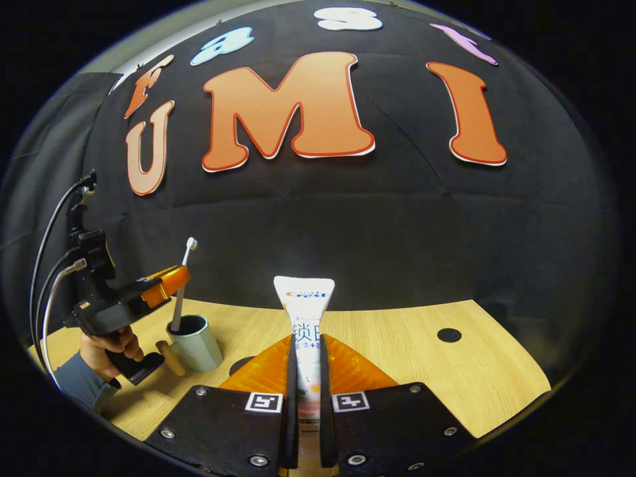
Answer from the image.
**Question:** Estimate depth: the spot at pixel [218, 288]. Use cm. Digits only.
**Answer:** 51.4

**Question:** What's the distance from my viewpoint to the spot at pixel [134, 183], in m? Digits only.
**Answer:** 0.467

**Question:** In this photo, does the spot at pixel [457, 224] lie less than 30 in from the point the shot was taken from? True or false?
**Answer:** true

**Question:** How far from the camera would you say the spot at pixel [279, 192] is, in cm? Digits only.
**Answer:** 40.0

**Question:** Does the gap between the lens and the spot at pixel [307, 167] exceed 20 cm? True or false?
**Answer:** true

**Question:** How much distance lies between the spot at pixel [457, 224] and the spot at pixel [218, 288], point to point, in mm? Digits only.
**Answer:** 599

